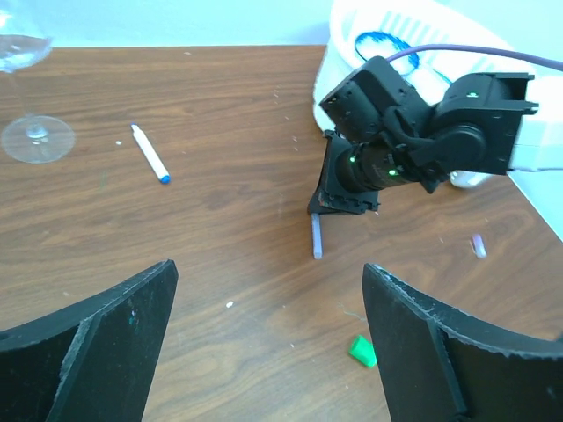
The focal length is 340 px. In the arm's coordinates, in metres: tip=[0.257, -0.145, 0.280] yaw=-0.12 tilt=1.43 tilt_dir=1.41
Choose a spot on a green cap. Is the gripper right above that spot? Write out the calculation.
Green cap: pixel (362, 351)
Spot straight below the gripper: (209, 370)
Gap right in the image ≈ 0.177 m
Gap up in the image ≈ 0.026 m
Image right, in the arm's axes = (cos(yaw), sin(yaw)) = (cos(-0.12), sin(-0.12)) = (0.993, -0.120)
Image up, in the arm's axes = (-sin(yaw), cos(yaw)) = (0.120, 0.993)
Move = gap right × image right + gap up × image up = 0.177 × (0.993, -0.120) + 0.026 × (0.120, 0.993) = (0.179, 0.005) m
New position = tip + move = (0.257, -0.145) + (0.179, 0.005) = (0.436, -0.140) m
Length of the move = √(0.179² + 0.005²) = 0.179 m
Lined up (within 0.02 m)? 0.179 ≥ 0.02, so no
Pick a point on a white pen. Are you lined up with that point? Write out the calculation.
White pen: pixel (159, 169)
Spot straight below the gripper: (209, 370)
Gap right in the image ≈ -0.096 m
Gap up in the image ≈ 0.246 m
Image right, in the arm's axes = (cos(yaw), sin(yaw)) = (cos(-0.12), sin(-0.12)) = (0.993, -0.120)
Image up, in the arm's axes = (-sin(yaw), cos(yaw)) = (0.120, 0.993)
Move = gap right × image right + gap up × image up = -0.096 × (0.993, -0.120) + 0.246 × (0.120, 0.993) = (-0.066, 0.256) m
New position = tip + move = (0.257, -0.145) + (-0.066, 0.256) = (0.191, 0.111) m
Length of the move = √((-0.066)² + 0.256²) = 0.264 m
Lined up (within 0.02 m)? 0.264 ≥ 0.02, so no
